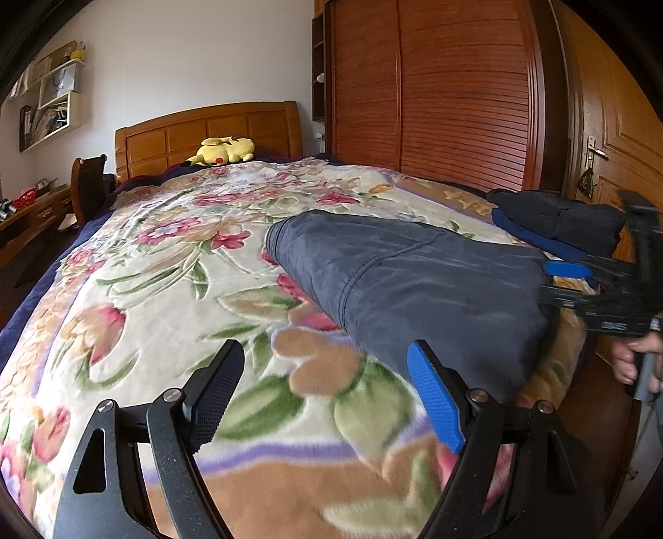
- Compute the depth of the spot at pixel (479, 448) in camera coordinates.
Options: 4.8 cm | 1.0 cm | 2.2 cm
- 4.8 cm
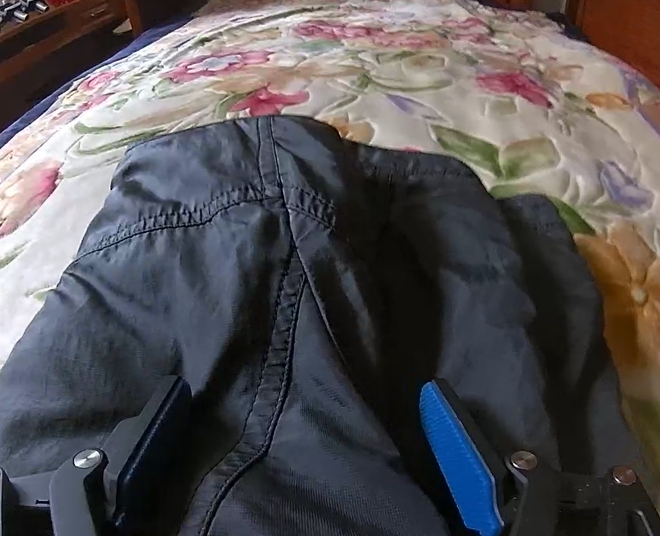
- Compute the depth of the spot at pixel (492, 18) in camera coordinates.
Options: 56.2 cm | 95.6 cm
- 95.6 cm
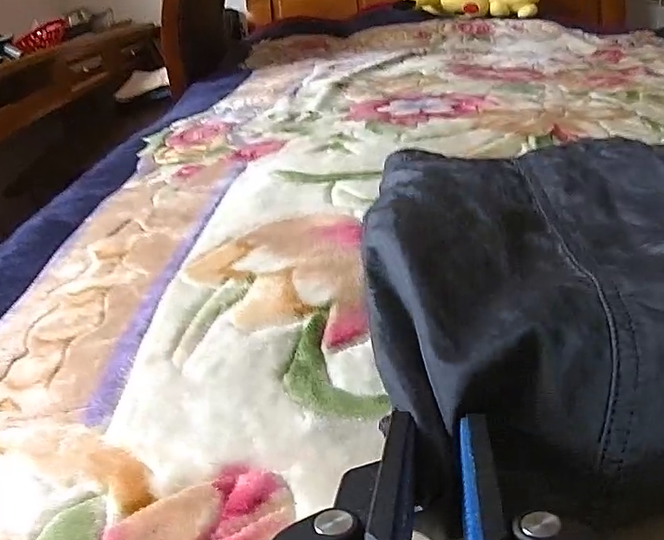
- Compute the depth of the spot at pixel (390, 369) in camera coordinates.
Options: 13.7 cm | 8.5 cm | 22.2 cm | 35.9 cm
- 13.7 cm
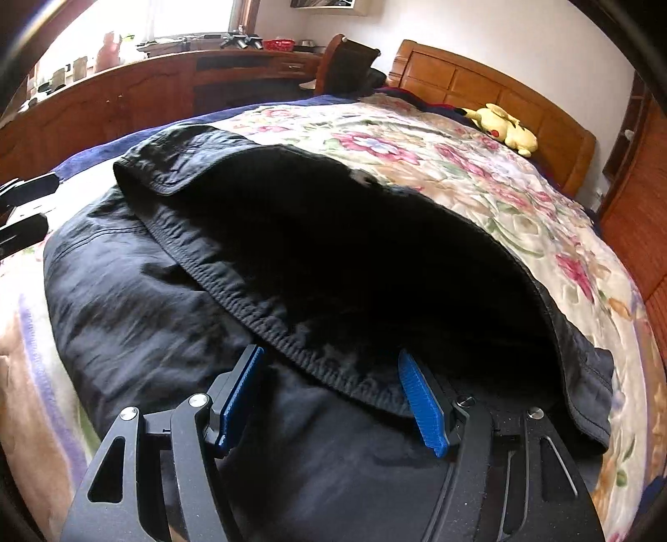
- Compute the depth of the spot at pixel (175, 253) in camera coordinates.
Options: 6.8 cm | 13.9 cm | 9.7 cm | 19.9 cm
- 13.9 cm
